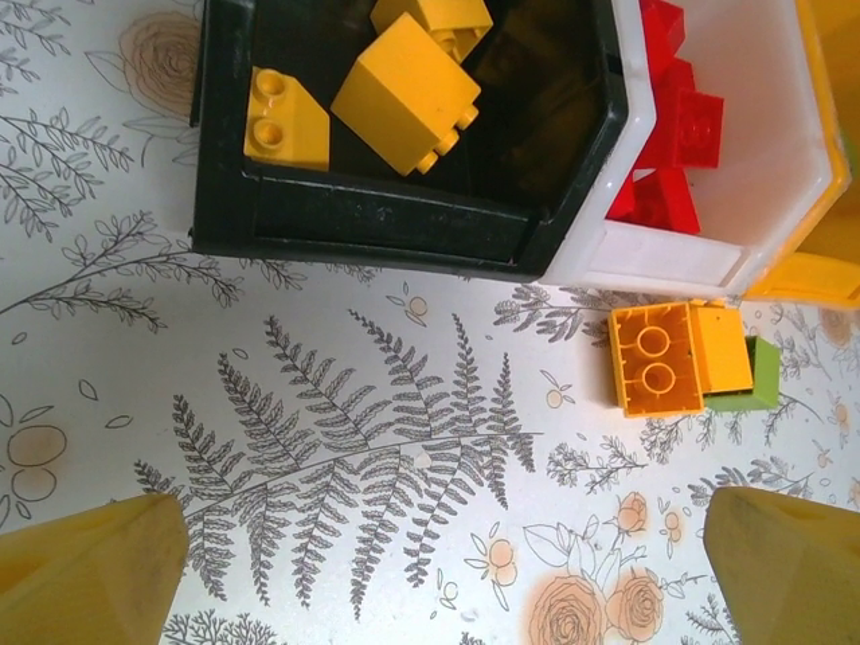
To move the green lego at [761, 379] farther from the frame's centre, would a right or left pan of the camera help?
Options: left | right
left

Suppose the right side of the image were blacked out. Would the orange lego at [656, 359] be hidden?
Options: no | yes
yes

